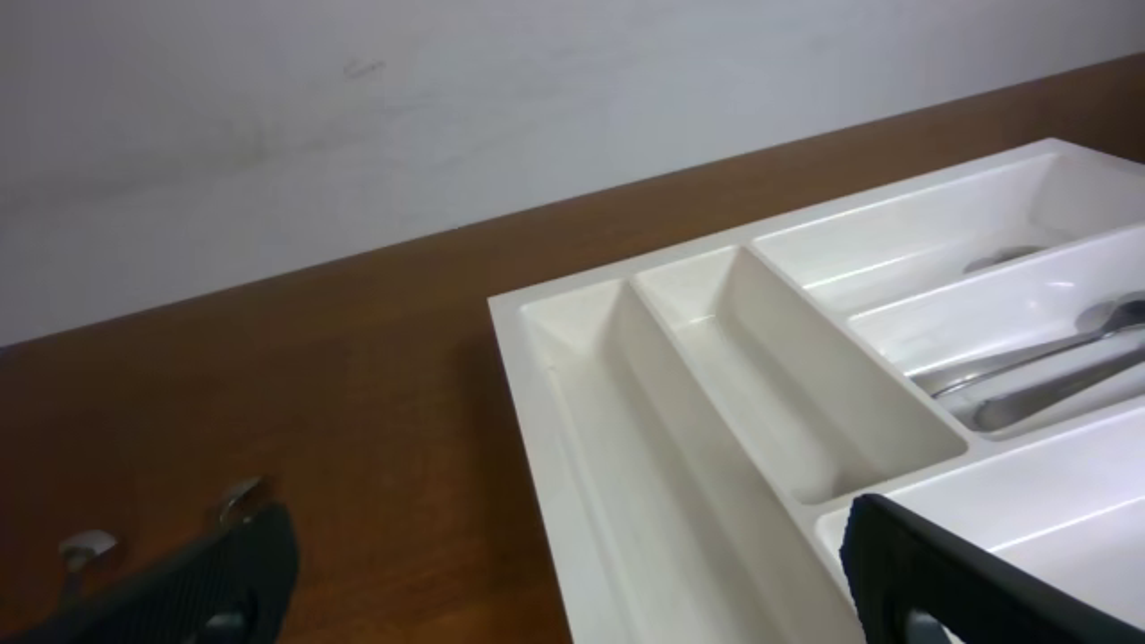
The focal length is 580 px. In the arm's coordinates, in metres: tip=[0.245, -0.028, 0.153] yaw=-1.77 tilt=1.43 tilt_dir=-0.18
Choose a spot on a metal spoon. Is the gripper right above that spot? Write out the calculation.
Metal spoon: at (956, 376)
Spot straight below the gripper: below the picture
Gap right in the picture ~ 0.188 m
Gap up in the picture ~ 0.187 m
Picture right, in the arm's axes = (cos(yaw), sin(yaw)) = (cos(-1.77), sin(-1.77)) = (-0.198, -0.980)
Picture up, in the arm's axes = (-sin(yaw), cos(yaw)) = (0.980, -0.198)
Move = gap right * picture right + gap up * picture up = 0.188 * (-0.198, -0.980) + 0.187 * (0.980, -0.198) = (0.146, -0.221) m
New position = tip + move = (0.245, -0.028) + (0.146, -0.221) = (0.391, -0.249) m
Length of the move = sqrt(0.146**2 + (-0.221)**2) = 0.265 m
Lined up (within 0.02 m)? 0.265 >= 0.02, so no
